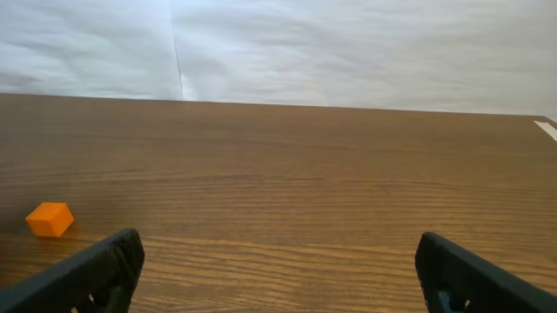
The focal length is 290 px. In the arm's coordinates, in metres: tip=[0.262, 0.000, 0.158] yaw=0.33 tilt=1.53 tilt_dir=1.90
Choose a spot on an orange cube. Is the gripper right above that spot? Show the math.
Orange cube: pixel (49, 220)
Spot straight below the gripper: below the picture
Gap right in the picture: about -0.240 m
Gap up in the picture: about 0.147 m
Picture right, in the arm's axes = (cos(yaw), sin(yaw)) = (cos(0.33), sin(0.33)) = (0.946, 0.324)
Picture up, in the arm's axes = (-sin(yaw), cos(yaw)) = (-0.324, 0.946)
Move = gap right * picture right + gap up * picture up = -0.240 * (0.946, 0.324) + 0.147 * (-0.324, 0.946) = (-0.275, 0.061) m
Goal = tip + move = (0.262, 0.000) + (-0.275, 0.061) = (-0.013, 0.061) m
Length of the move = sqrt((-0.275)^2 + 0.061^2) = 0.282 m
Lined up (within 0.02 m)? 0.282 >= 0.02, so no
